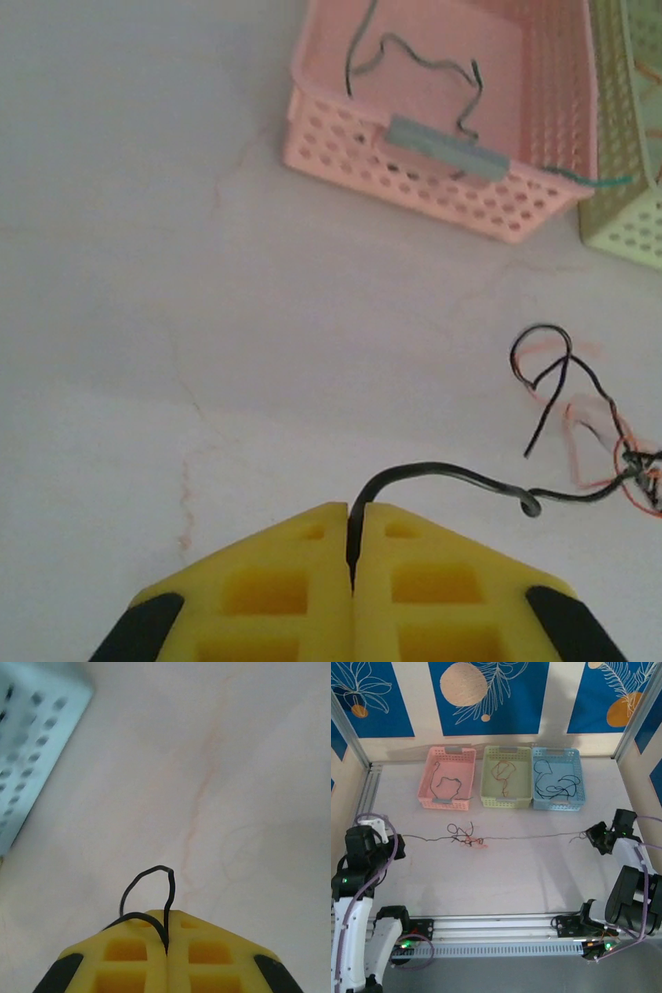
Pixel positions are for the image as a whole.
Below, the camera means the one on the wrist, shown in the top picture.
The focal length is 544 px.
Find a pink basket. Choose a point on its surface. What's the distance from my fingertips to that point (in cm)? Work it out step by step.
Where the fingertips would meet: at (356, 532), depth ≈ 9.4 cm
Pink basket: at (456, 186), depth ≈ 36.5 cm
Ahead = object depth - fingertip depth = 36.5 - 9.4 = 27.1 cm
Right of the fingertips ≈ 7.3 cm
Down from the fingertips ≈ -13.1 cm
Straight-line distance = √(ahead² + right² + down²) = √(27.1² + 7.3² + (-13.1)²) = 31.0 cm
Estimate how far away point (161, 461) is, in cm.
28.8
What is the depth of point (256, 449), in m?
0.304
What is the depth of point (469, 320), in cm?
38.1
